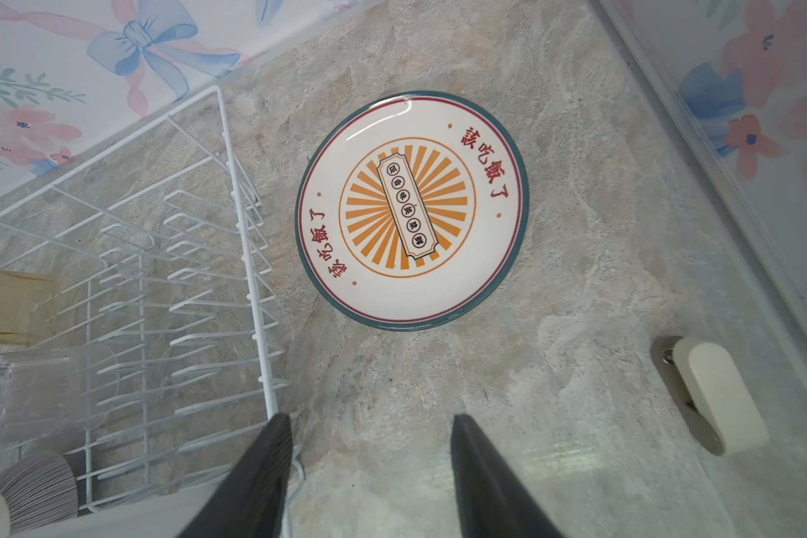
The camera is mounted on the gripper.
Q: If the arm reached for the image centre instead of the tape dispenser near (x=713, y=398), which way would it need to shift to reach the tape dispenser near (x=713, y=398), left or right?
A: Right
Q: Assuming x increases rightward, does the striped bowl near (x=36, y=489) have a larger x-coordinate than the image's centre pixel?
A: No
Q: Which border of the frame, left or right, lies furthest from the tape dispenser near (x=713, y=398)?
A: Left
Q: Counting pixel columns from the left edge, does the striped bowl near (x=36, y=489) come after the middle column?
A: No
